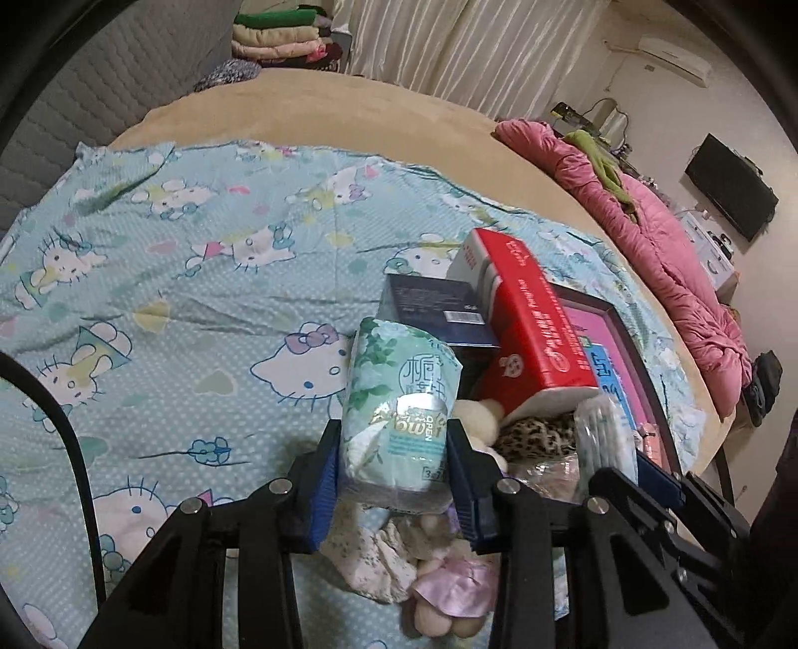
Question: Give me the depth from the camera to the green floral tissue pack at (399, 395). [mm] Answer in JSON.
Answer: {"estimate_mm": 109}

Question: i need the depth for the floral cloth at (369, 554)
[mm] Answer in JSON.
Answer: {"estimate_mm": 153}

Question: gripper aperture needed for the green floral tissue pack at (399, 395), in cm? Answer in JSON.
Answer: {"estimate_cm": 3.8}

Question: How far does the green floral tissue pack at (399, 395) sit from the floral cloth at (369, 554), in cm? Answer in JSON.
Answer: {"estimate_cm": 11.6}

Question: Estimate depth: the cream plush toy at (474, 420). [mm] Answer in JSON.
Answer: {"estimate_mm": 196}

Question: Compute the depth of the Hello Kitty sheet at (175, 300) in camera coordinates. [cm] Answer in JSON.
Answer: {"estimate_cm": 21.2}

